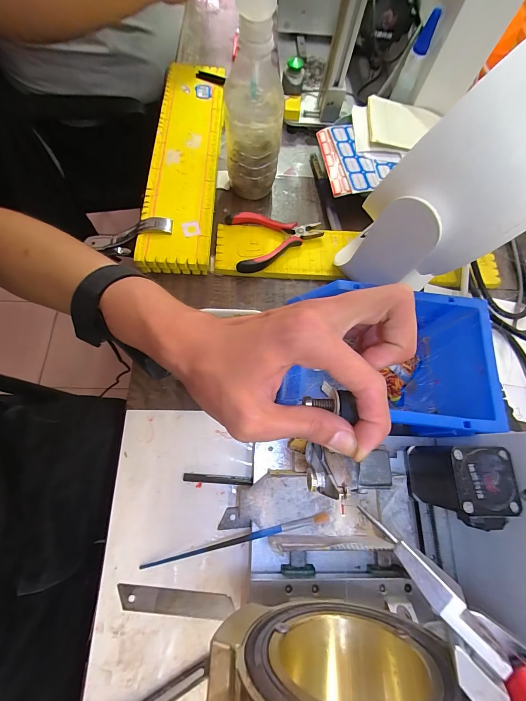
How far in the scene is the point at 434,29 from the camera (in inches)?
13.05

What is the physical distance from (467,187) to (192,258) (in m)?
0.25

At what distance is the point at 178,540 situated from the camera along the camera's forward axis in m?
0.26

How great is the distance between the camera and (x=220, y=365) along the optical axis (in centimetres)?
15.3

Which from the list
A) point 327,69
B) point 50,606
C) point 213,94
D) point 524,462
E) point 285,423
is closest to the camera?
point 285,423

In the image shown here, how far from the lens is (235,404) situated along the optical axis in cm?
14.1

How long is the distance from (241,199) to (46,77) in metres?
0.44

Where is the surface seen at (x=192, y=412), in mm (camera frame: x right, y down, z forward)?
(-70, 62, 293)

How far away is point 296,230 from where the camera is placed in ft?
1.15

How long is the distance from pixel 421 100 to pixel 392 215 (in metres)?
0.30

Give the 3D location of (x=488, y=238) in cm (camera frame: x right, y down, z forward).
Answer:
(15.8, -7.8, 20.5)

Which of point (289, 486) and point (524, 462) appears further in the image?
point (289, 486)

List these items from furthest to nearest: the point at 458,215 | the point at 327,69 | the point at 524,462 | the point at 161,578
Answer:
the point at 327,69 > the point at 161,578 > the point at 458,215 > the point at 524,462

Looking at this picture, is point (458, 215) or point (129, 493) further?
point (129, 493)

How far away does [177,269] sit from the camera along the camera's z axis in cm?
33.5

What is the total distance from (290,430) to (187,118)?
0.45 m

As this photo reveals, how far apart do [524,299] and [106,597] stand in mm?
532

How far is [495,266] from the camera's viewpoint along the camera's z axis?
0.36 metres

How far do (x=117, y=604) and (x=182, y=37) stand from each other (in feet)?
2.62

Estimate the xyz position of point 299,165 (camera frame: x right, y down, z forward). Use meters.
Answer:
(0.051, -0.260, 0.413)

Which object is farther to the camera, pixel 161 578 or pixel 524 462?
pixel 161 578

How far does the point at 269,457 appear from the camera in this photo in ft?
0.88

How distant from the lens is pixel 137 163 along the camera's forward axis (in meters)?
0.58
